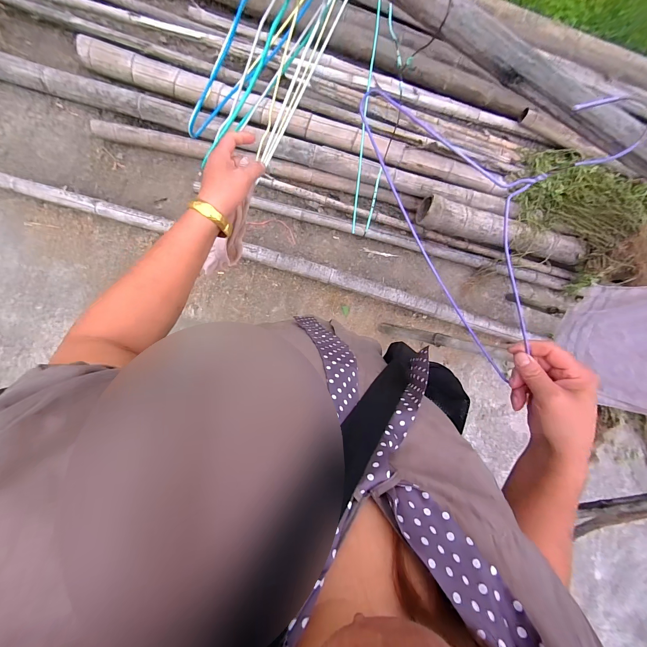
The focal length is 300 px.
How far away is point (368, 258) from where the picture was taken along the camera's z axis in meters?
1.569

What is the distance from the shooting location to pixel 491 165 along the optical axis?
1.616 m

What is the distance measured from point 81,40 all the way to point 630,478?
3584mm

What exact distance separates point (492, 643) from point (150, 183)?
70.81 inches

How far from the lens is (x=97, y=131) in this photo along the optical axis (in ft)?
4.365

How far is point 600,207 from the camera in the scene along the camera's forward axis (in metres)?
1.565

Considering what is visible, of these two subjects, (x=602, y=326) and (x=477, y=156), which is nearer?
(x=602, y=326)

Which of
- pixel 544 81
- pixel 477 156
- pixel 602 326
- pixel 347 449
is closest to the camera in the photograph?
pixel 347 449

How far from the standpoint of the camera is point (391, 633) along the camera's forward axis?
83 mm

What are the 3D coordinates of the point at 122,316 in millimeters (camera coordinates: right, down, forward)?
(-225, -8, 334)

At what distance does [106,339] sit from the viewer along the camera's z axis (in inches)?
12.75

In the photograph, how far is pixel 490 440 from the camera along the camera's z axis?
1.582 metres

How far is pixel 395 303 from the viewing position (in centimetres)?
148.2

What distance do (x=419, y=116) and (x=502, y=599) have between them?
6.289 feet

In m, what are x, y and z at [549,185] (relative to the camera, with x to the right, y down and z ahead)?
(1.231, -0.749, 1.620)

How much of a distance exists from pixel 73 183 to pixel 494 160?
2.106 m

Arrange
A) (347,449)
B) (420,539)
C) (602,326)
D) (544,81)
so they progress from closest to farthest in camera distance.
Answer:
(420,539)
(347,449)
(544,81)
(602,326)

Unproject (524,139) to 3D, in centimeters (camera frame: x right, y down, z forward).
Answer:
(120.8, -110.3, 178.7)

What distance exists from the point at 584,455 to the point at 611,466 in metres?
2.161

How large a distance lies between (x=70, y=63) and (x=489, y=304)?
8.029 feet

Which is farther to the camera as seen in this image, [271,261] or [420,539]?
[271,261]

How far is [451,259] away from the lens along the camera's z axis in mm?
1646

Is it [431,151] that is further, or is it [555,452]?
[431,151]
